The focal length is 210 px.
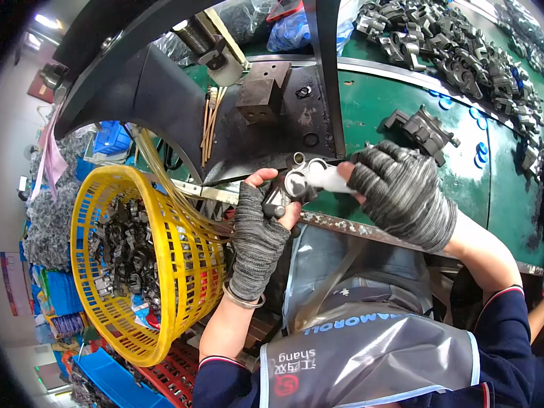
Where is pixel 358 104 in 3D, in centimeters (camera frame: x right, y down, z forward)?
(14.4, -17.1, 30.5)

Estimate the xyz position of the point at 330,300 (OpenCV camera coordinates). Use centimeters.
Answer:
(9.8, 16.5, 32.2)

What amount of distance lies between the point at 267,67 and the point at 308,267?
1.398 feet

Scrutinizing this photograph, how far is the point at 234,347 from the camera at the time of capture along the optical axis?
9.85 inches

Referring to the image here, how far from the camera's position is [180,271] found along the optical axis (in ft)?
1.176

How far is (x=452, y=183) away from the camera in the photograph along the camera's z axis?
238mm

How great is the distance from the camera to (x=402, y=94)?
0.918ft

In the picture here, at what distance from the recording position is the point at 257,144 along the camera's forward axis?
0.336m

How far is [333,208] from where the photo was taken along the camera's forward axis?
29.5 cm

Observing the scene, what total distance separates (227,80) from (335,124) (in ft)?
0.489

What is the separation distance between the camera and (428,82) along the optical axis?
260mm

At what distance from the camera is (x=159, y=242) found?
0.991ft

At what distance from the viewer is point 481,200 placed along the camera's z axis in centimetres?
21.3

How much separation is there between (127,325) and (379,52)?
98.1 cm

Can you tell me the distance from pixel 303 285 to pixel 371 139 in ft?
1.048

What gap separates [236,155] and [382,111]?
0.856 ft

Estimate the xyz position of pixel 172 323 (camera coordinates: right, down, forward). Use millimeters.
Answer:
(-178, 204, 290)

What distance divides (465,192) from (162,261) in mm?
507
